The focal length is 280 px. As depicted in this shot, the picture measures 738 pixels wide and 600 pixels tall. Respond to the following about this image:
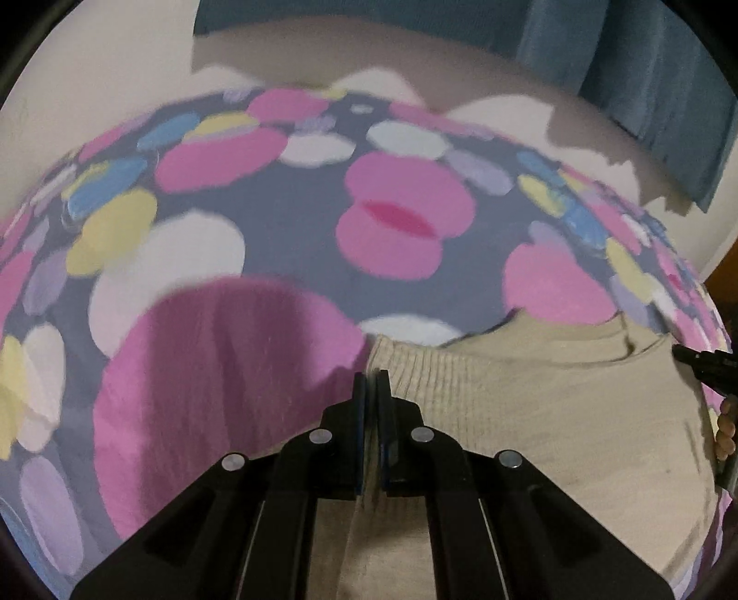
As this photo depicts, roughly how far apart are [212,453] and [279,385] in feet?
0.147

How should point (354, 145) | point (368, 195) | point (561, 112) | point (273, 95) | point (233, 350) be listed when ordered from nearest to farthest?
point (233, 350) < point (368, 195) < point (354, 145) < point (273, 95) < point (561, 112)

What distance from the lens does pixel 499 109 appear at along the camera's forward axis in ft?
1.307

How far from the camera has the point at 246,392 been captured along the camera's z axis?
0.377 feet

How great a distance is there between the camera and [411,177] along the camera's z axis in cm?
24.3

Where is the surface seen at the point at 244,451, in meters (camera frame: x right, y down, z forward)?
(-0.053, 0.060, 0.100)

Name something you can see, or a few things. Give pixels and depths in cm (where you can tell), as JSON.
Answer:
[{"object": "blue curtain", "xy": [646, 69]}, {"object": "small beige knitted garment", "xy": [531, 416], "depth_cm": 13.2}]

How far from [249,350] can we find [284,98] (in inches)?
15.33

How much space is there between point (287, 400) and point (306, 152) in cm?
23.4

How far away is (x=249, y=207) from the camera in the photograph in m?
0.187

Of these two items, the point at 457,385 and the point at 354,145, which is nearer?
the point at 457,385

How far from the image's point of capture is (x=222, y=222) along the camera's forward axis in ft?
0.570

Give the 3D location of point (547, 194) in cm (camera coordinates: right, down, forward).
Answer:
(23.1, -15.0, 29.6)

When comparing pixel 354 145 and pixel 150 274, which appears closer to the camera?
pixel 150 274

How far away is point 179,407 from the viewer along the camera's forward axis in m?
0.102

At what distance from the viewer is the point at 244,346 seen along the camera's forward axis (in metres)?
0.127

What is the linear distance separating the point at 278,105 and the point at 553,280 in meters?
0.402

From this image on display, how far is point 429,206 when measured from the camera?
221mm
